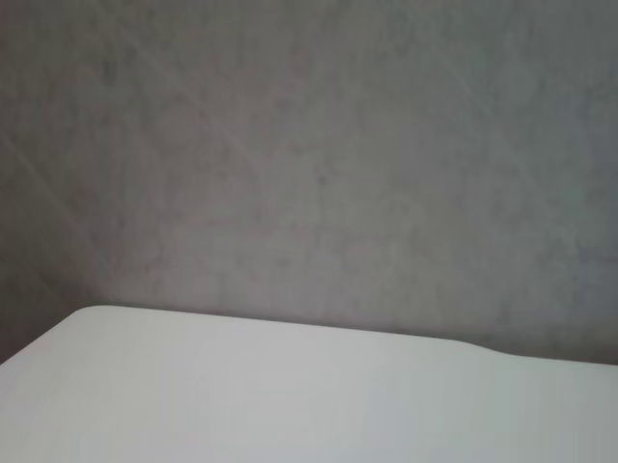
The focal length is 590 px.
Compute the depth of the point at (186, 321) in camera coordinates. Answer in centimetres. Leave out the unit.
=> 63.9
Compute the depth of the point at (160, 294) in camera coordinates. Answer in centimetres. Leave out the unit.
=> 66.6
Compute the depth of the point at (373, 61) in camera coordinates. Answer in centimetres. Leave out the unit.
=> 58.9
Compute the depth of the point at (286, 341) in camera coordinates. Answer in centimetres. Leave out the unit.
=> 59.9
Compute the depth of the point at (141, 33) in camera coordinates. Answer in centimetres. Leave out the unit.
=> 60.2
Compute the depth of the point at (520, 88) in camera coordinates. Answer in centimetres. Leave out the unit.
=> 58.2
